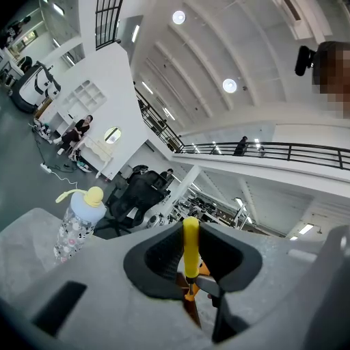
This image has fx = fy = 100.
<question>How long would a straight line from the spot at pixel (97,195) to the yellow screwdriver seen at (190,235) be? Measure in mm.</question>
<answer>Roughly 219mm</answer>
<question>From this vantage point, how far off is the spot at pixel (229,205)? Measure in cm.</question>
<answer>Roughly 203.2cm</answer>
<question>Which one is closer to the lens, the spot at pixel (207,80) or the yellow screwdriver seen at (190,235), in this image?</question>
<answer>The yellow screwdriver seen at (190,235)</answer>
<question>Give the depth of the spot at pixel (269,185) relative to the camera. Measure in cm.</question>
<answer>Roughly 168.0cm</answer>
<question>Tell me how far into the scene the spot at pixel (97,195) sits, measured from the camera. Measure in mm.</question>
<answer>Roughly 208mm</answer>
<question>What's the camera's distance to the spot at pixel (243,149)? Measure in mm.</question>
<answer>Roughly 2905mm</answer>
